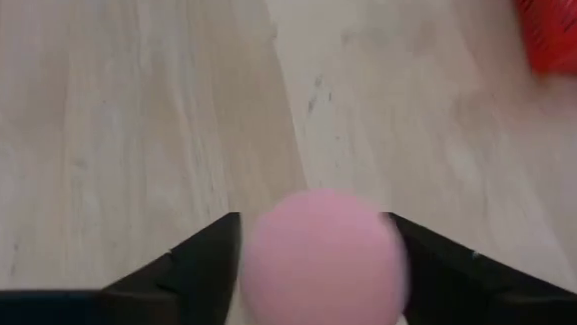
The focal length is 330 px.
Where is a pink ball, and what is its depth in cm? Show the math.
Position in the image: (323, 274)
Edges: (242, 269), (405, 269)
Size in pixels = 405 - 242 = 163 px
Actual size: about 4.4 cm
Depth = focal length * actual size / size in pixels = 330 * 4.4 / 163 = 8.9 cm
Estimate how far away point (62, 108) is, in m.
0.201
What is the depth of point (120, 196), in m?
0.185
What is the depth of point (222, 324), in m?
0.084
